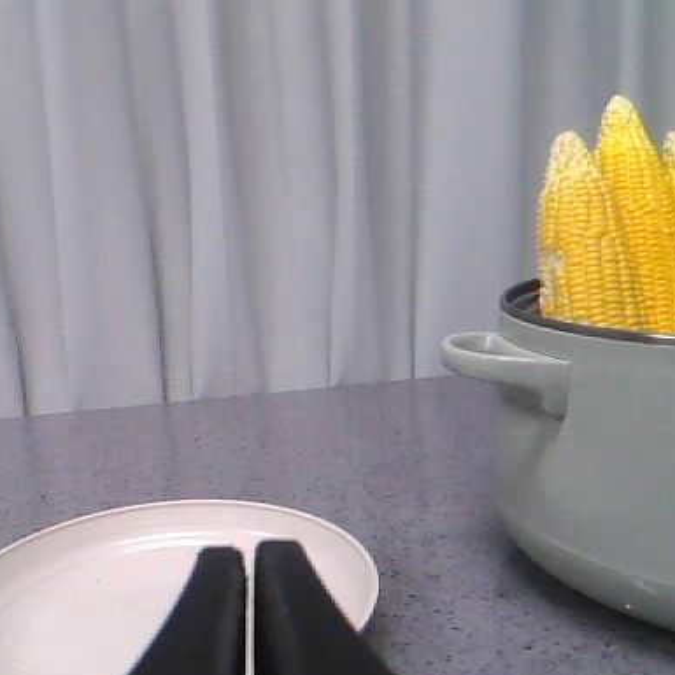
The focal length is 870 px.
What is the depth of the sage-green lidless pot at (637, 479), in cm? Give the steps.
Physical size ≈ 11.6 cm
Edge pixels: (611, 605), (667, 336)
Size in the image = √((667 - 611)² + (605 - 336)²) = 275 px
Distance from the camera = focal length · physical size / size in the image = 870 · 11.6 / 275 = 36.7 cm
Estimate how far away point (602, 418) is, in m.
0.352
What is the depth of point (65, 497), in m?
0.591
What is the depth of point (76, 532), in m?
0.468
